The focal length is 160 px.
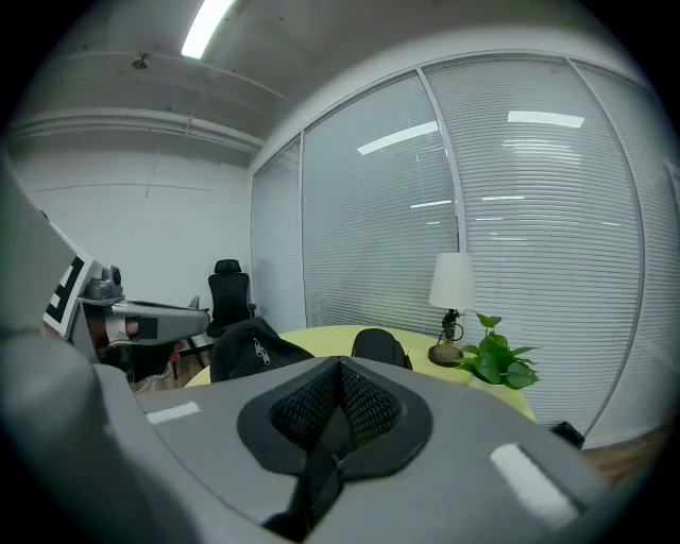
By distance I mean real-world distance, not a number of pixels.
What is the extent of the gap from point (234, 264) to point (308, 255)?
1.316 metres

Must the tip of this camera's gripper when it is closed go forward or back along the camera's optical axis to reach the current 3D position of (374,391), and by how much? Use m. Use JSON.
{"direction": "back", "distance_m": 0.037}

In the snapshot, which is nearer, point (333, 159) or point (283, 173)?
point (333, 159)

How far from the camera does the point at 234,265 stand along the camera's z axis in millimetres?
1894

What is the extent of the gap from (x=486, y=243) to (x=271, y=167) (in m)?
2.129

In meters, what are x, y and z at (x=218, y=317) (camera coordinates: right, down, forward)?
(-1.538, 0.545, 1.703)

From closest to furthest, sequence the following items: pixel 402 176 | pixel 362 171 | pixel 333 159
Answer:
pixel 402 176
pixel 362 171
pixel 333 159

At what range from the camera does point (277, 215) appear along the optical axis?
60.14 inches

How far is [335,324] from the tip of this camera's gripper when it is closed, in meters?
1.069

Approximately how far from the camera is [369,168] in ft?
2.900

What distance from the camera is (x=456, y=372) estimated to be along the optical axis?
402 mm

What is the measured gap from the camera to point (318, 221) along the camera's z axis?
117.3 centimetres

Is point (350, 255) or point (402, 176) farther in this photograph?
point (350, 255)

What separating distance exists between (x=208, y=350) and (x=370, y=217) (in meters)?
2.465

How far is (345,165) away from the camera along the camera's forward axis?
0.989 m

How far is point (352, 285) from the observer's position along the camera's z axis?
101.9 centimetres

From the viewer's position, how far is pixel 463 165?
1.860 feet

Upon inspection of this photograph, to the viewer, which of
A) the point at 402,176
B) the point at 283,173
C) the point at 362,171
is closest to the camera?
the point at 402,176

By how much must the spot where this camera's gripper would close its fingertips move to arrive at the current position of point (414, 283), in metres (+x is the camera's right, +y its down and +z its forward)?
(0.387, -0.006, 0.669)

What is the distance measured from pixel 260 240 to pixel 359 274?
1.406 m

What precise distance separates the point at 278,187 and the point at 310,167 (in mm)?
504

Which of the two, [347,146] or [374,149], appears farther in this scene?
[347,146]

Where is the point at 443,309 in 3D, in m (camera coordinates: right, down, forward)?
(0.497, 0.173, 0.687)

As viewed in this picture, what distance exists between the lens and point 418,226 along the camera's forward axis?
747 mm

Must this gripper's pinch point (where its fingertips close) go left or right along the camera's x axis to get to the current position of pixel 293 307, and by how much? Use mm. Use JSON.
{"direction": "left", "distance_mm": 422}

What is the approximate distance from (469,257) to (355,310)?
72.4 centimetres

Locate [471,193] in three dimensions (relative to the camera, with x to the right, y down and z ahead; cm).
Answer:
(60.1, -36.8, 57.1)
